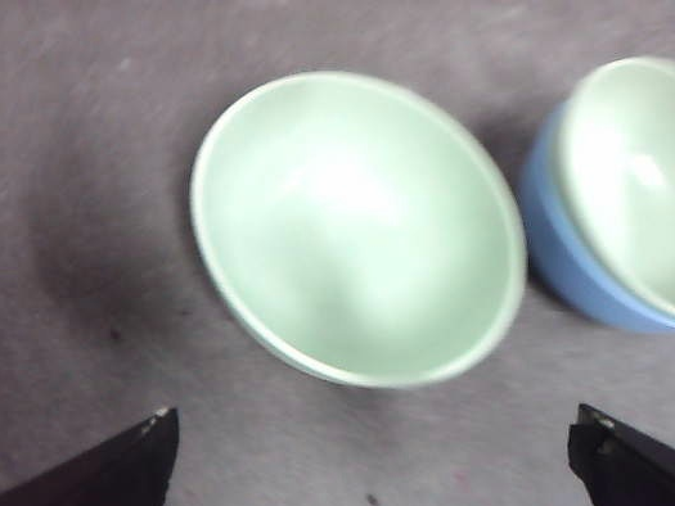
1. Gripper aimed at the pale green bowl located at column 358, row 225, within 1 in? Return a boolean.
true
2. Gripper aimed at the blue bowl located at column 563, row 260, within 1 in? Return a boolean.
false
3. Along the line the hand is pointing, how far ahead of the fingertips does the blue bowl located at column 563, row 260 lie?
6.5 in
